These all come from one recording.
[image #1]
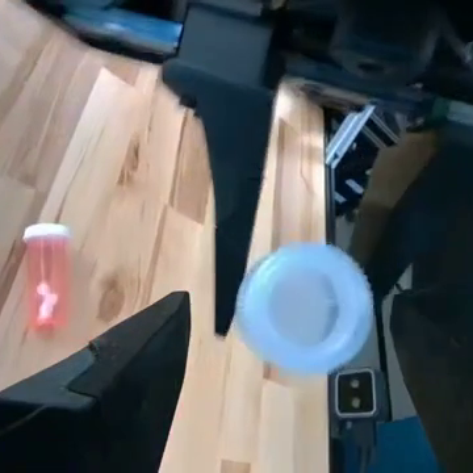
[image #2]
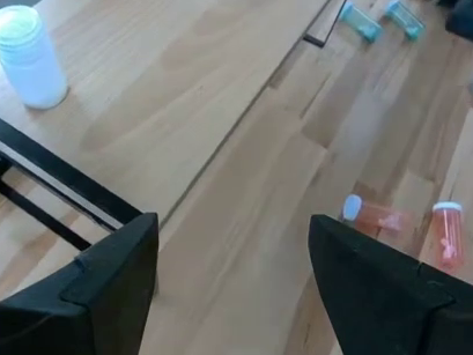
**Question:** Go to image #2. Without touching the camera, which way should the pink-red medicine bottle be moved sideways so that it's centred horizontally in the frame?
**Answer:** Left

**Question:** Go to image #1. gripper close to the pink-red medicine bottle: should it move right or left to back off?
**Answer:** Right

